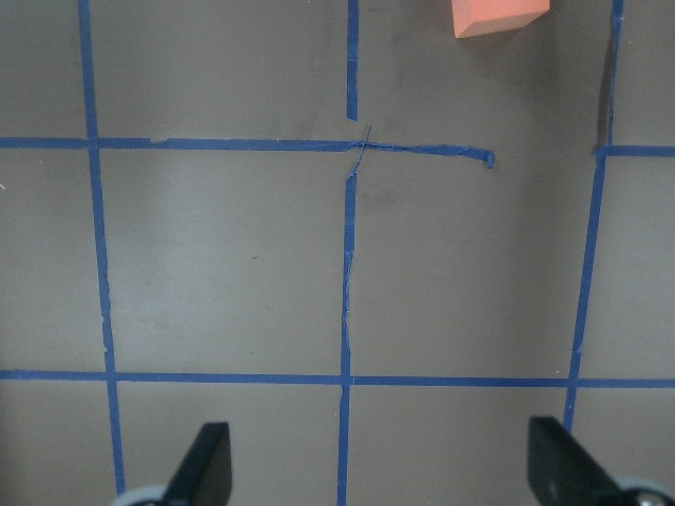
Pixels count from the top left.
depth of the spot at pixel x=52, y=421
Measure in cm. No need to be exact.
Somewhere near 52 centimeters.
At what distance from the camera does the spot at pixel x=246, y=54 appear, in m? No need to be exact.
Roughly 0.45 meters.
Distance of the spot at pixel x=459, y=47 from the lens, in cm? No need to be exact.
It's about 45 centimeters away.
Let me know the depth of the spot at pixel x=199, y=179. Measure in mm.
Its depth is about 471 millimeters.
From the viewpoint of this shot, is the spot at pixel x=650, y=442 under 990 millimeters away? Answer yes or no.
Yes.
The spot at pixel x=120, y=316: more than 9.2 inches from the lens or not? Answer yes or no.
Yes.
